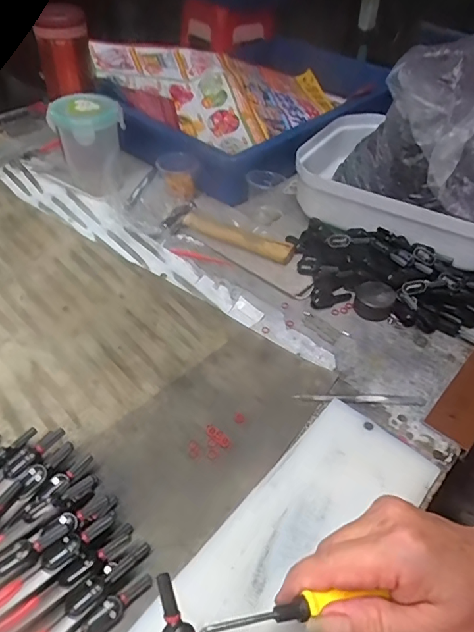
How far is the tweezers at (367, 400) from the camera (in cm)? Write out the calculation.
Edge pixels: (293, 396), (424, 400)
True size across the line of sight ≈ 11.0 cm
Apparent size = sqrt((424 - 293)^2 + (400 - 396)^2) = 131 px
Focal length ≈ 470 px
Distance from the camera = focal length * true size / apparent size = 470 * 11.0 / 131 = 39.5 cm
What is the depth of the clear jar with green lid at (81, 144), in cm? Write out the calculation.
Edge pixels: (93, 93), (93, 195)
True size across the line of sight ≈ 13.1 cm
Apparent size = 195 - 93 = 102 px
Distance from the camera = focal length * true size / apparent size = 470 * 13.1 / 102 = 60.4 cm
